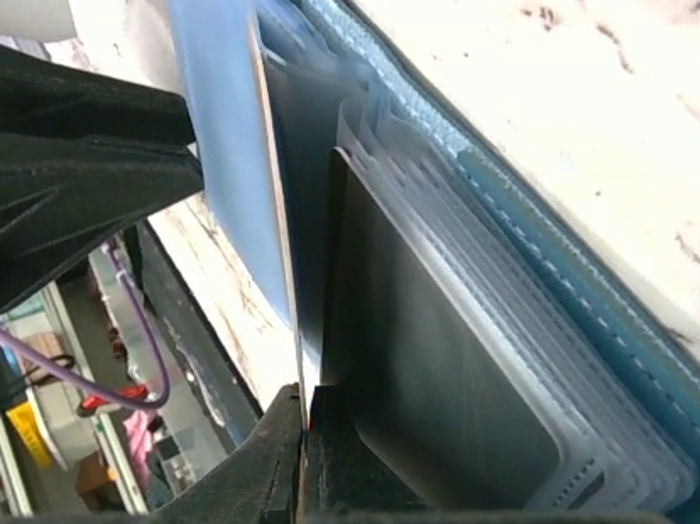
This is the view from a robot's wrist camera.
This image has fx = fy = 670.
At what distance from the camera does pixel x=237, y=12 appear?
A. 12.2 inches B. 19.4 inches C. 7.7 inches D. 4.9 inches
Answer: D.
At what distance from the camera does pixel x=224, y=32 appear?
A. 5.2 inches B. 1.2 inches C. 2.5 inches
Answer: A.
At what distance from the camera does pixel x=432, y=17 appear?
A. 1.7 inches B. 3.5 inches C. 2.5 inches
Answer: B.
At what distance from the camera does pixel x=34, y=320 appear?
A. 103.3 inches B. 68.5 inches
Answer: A.
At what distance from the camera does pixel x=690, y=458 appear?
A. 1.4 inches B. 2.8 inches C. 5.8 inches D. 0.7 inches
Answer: B.
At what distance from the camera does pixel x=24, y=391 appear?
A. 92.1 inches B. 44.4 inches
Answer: A.
